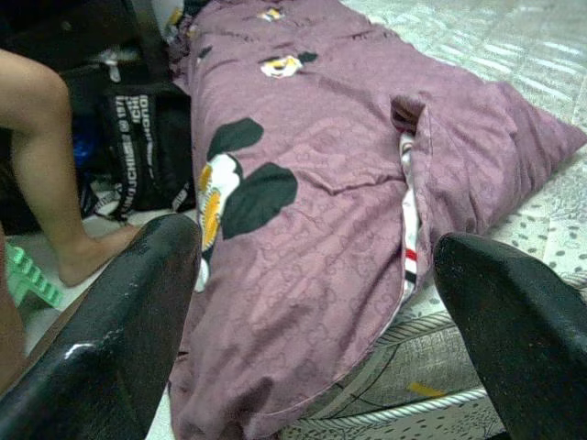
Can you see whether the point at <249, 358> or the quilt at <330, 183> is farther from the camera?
Of the point at <249, 358> and the quilt at <330, 183>, the camera is farther from the quilt at <330, 183>.
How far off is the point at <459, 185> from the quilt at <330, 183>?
A string stretched from the quilt at <330, 183> to the point at <459, 185> would measure 13.4 centimetres.
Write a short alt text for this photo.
A patterned quilt lies partly folded over the edge of a mattress, with a person's bare leg to the left.
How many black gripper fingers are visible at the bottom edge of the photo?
There are two black gripper fingers.
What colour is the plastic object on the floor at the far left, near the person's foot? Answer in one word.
Green
